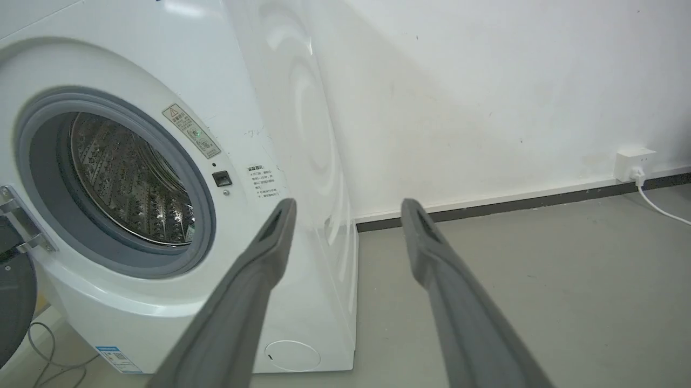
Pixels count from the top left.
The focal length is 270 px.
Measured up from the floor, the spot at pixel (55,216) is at 18.6 inches.
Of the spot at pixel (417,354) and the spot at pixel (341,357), the spot at pixel (417,354) is lower.
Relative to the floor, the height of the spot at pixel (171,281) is 12.0 inches.
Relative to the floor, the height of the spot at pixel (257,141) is 20.8 inches.
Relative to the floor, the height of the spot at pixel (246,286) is 21.5 inches.
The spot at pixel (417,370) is 0.0 inches above the floor.
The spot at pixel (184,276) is 12.4 inches above the floor.
